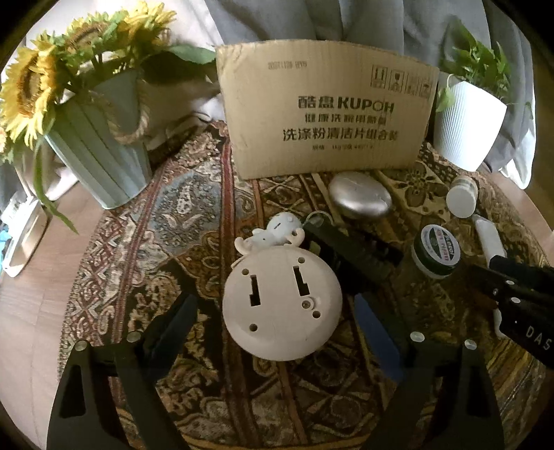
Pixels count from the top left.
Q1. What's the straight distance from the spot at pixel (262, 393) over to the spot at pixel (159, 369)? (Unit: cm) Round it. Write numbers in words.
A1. Seven centimetres.

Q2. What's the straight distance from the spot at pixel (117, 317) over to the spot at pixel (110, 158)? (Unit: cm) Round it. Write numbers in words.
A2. Seventeen centimetres.

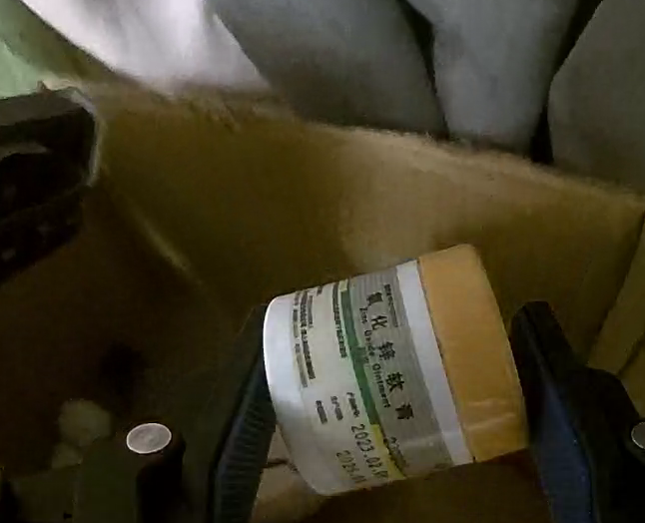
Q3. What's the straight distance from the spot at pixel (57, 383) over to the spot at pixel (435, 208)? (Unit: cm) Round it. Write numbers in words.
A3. Nineteen centimetres.

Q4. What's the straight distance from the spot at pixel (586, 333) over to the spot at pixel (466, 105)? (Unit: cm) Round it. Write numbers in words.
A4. Nine centimetres.

